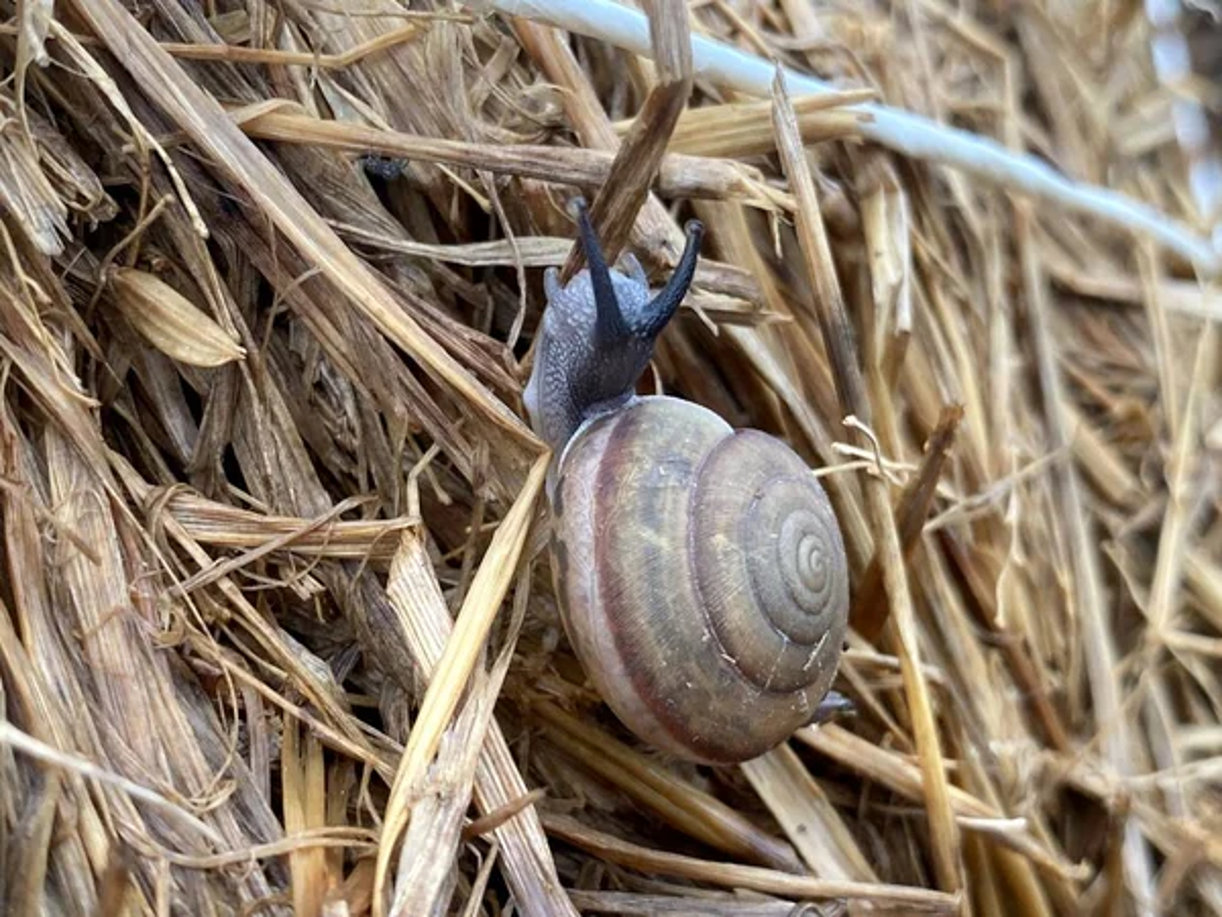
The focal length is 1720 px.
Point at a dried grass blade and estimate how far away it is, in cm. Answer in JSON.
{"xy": [870, 486], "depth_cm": 11.3}
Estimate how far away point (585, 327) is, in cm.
10.3
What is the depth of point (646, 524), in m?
0.100
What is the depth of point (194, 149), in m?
0.102
